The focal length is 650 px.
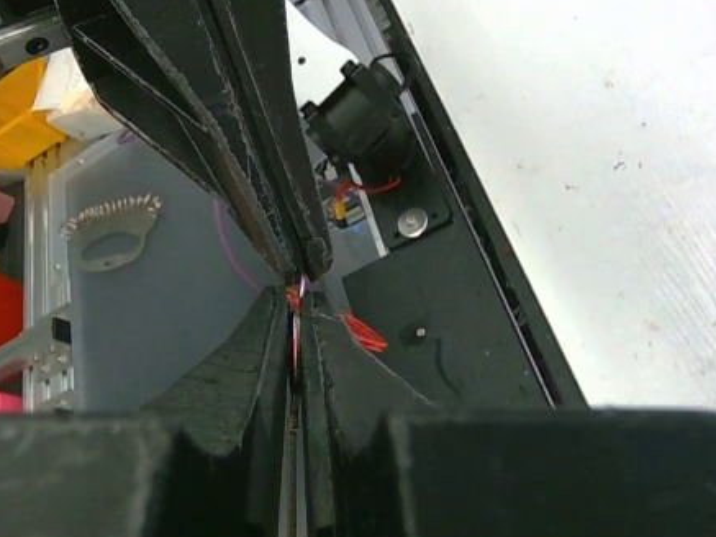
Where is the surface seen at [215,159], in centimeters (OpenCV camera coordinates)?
(-3.4, -2.6, 15.2)

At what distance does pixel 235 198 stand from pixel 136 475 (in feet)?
0.387

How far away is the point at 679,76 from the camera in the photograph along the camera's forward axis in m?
0.558

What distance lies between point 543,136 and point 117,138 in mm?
594

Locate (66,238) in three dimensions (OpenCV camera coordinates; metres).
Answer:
(-0.406, -0.042, 0.865)

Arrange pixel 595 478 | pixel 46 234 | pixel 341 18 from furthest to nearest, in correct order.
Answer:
1. pixel 46 234
2. pixel 341 18
3. pixel 595 478

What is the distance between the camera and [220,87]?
0.414ft

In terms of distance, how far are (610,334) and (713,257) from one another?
0.307ft

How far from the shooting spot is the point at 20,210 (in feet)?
8.030

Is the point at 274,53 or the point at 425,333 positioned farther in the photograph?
the point at 425,333

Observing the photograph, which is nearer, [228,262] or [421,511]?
[421,511]

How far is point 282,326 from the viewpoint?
0.124m

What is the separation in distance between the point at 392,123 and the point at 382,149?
2.8 cm

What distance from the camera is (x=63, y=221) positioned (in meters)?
0.884

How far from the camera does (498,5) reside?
67.0 cm

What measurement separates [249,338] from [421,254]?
0.510 m

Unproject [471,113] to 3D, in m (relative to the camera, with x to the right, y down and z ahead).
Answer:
(0.112, -0.154, 0.642)

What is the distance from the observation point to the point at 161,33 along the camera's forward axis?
0.386 feet

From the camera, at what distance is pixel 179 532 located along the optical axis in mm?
46

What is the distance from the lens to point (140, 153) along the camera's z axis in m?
0.857

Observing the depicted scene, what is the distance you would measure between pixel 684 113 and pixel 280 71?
1.675 feet

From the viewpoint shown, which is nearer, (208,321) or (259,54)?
(259,54)

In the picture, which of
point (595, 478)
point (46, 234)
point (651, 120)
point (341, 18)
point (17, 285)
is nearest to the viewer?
point (595, 478)
